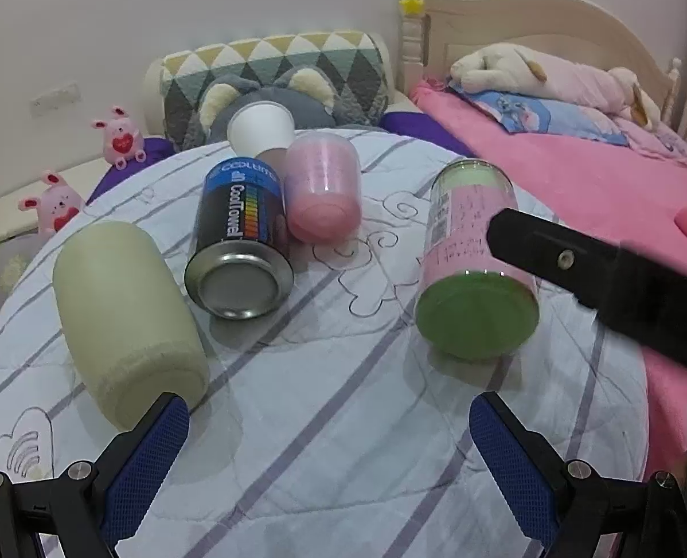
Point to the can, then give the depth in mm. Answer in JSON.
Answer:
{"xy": [239, 240], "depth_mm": 179}

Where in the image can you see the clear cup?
(474, 257)

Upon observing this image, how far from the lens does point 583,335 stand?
19.7cm

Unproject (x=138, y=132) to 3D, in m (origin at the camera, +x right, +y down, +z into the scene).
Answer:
(-0.515, -0.383, 0.736)

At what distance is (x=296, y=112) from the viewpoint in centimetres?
81.7

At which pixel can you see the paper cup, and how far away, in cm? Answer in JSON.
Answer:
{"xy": [261, 127], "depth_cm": 31.0}

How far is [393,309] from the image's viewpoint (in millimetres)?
219

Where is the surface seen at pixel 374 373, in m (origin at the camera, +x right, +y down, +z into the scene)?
(0.017, 0.051, 0.187)

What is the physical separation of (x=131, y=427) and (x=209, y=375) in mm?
48

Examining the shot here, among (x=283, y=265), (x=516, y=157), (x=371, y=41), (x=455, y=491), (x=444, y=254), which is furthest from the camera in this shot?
(x=371, y=41)

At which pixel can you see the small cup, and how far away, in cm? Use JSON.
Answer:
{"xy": [326, 187], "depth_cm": 23.7}

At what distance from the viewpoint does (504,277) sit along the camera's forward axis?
14.8 cm

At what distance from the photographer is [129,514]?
5.9 cm

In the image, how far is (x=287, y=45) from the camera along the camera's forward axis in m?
0.878

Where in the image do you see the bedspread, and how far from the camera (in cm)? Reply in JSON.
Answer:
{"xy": [593, 181], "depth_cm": 67.7}

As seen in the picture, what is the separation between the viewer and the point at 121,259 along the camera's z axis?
0.524 feet

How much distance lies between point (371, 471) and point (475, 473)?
0.166 feet

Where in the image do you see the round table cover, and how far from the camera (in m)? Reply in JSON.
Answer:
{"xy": [334, 463], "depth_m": 0.150}

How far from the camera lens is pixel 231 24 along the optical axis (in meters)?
0.869

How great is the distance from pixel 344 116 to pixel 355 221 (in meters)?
0.764

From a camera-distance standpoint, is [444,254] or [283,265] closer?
[444,254]

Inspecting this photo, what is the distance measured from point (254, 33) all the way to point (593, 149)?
112.0 cm

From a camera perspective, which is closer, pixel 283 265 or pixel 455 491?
pixel 455 491
